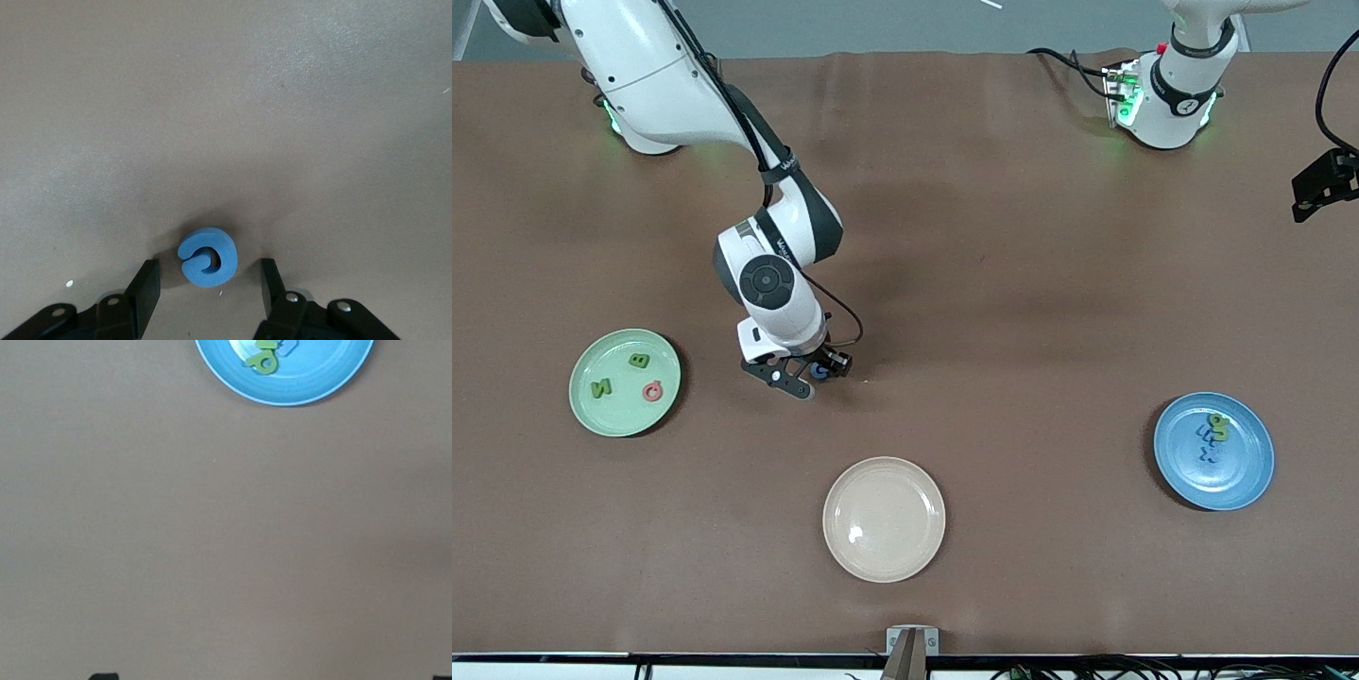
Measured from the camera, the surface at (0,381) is 64 cm away.
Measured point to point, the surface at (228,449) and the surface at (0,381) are 27 cm apart.
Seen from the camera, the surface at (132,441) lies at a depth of 63 cm.
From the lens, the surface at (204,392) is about 60 cm away.
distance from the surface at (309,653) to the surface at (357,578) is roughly 11 cm
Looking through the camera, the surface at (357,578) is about 61 cm away.
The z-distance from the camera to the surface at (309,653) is 64 cm.
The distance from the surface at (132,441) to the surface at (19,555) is 20 cm.
